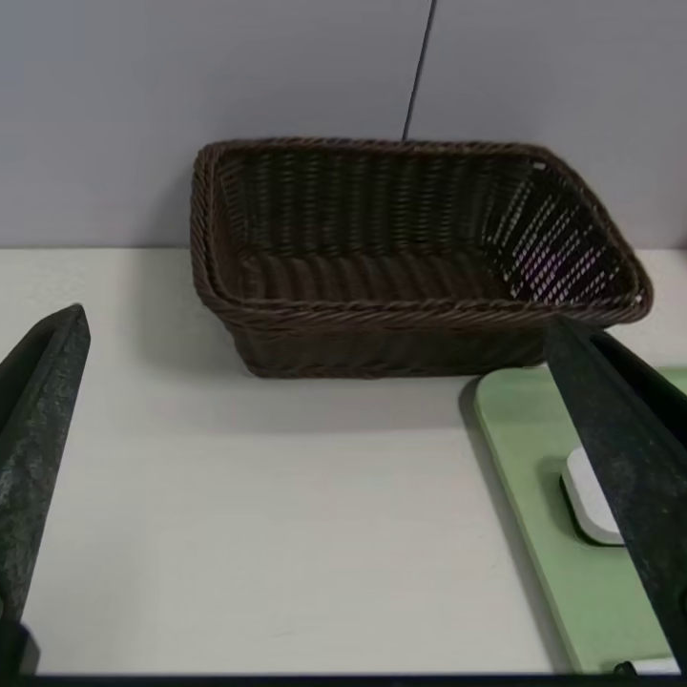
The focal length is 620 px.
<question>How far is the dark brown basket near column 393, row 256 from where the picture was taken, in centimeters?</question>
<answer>Maybe 54.3 cm.</answer>
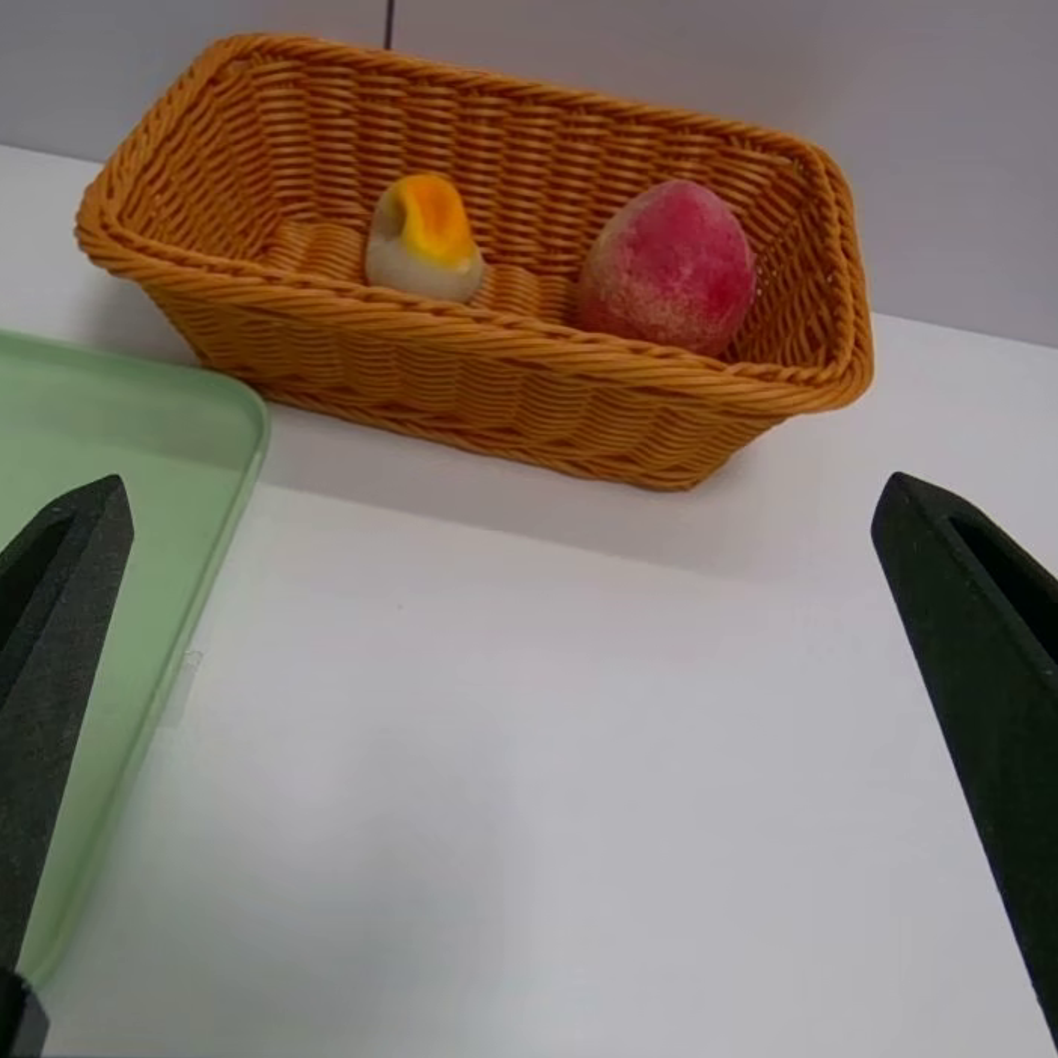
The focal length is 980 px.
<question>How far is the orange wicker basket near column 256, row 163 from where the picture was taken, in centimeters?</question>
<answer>Maybe 47.1 cm.</answer>
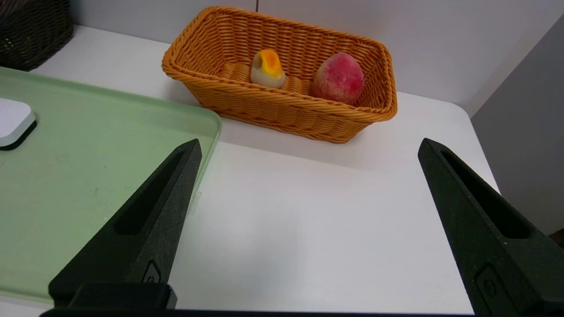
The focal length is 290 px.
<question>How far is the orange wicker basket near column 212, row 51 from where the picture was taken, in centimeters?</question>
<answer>Maybe 45.1 cm.</answer>
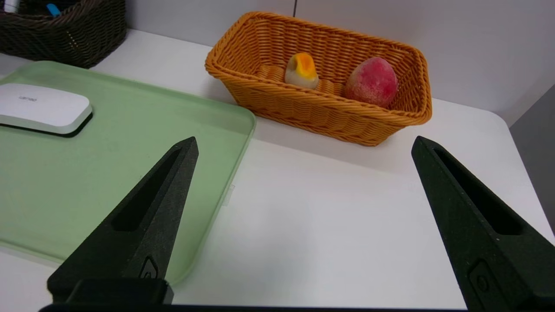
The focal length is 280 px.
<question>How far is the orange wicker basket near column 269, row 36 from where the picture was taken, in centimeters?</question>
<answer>Maybe 48.1 cm.</answer>
